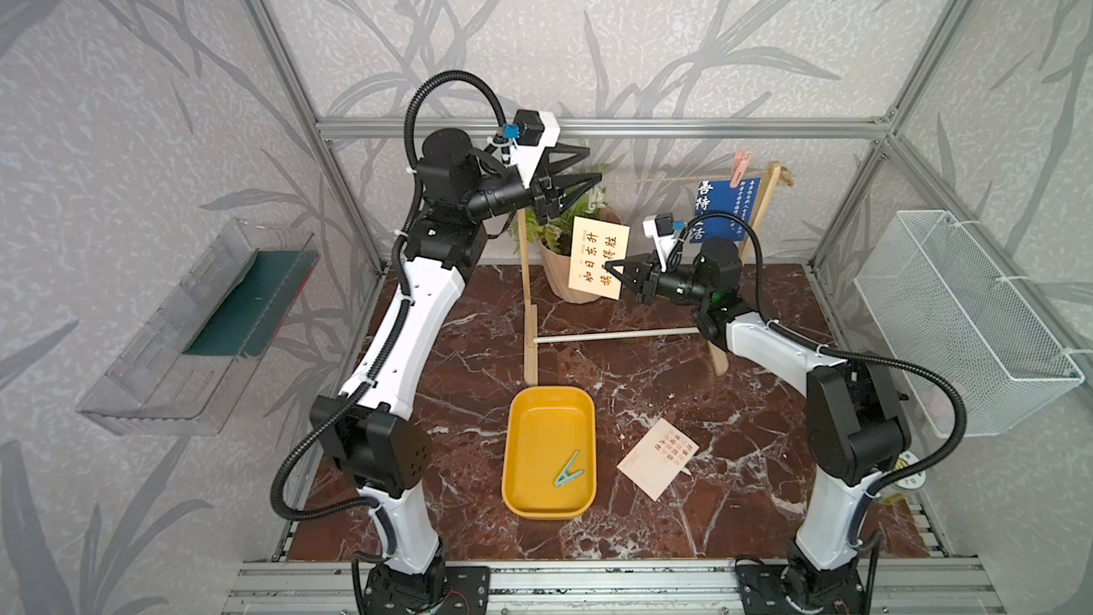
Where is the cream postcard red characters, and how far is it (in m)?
(596, 243), 0.816 m
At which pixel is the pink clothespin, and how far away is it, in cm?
(741, 164), 71.0 cm
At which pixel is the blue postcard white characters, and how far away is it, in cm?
(737, 194), 77.6 cm
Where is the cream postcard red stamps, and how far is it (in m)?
(663, 452), 0.898 m
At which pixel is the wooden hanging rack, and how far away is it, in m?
(777, 176), 0.734 m
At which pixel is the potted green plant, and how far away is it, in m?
(554, 238), 1.006 m
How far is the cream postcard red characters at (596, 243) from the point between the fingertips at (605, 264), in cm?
4.1
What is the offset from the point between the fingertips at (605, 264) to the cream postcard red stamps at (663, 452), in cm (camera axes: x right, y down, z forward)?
11.8, 35.9, 7.3
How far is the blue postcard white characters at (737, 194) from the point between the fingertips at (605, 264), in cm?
25.2
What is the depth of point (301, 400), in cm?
94.1
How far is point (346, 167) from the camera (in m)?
1.039
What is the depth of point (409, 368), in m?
0.495
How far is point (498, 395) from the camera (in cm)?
98.5
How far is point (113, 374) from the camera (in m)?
0.561
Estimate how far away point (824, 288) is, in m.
1.232
